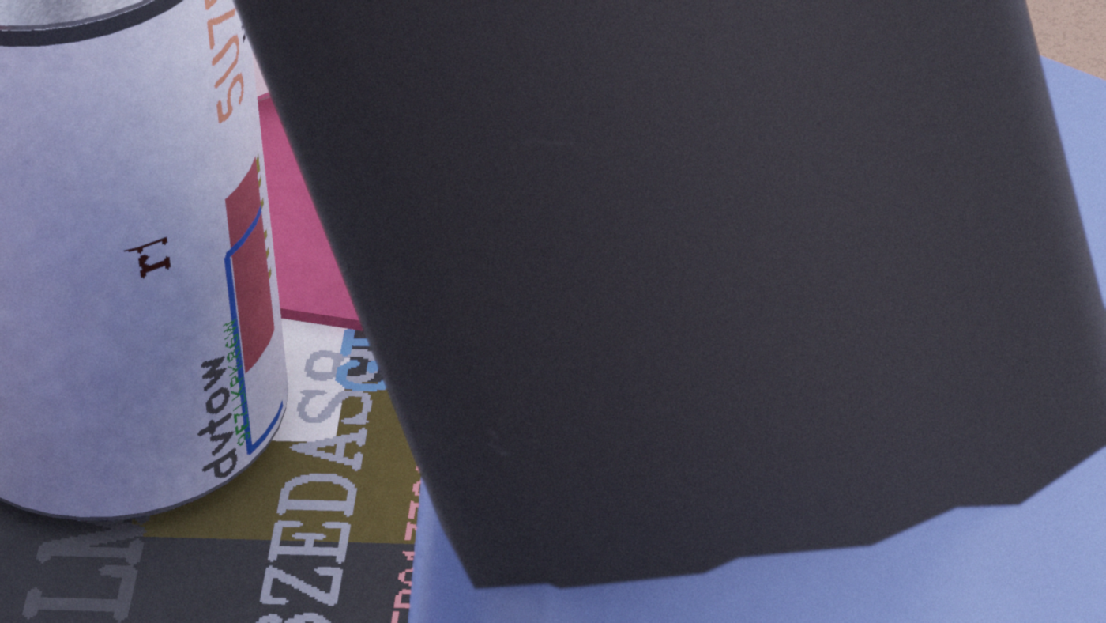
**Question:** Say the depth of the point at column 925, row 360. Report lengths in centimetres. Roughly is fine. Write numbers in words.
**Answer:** Forty-six centimetres

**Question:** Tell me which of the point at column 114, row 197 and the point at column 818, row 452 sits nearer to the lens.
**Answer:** The point at column 818, row 452

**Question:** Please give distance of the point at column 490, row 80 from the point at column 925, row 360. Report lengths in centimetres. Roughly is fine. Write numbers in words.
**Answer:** Six centimetres

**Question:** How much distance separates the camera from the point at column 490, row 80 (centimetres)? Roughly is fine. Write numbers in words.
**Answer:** Forty-three centimetres

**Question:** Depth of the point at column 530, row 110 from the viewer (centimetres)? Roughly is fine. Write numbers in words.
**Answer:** Forty-three centimetres

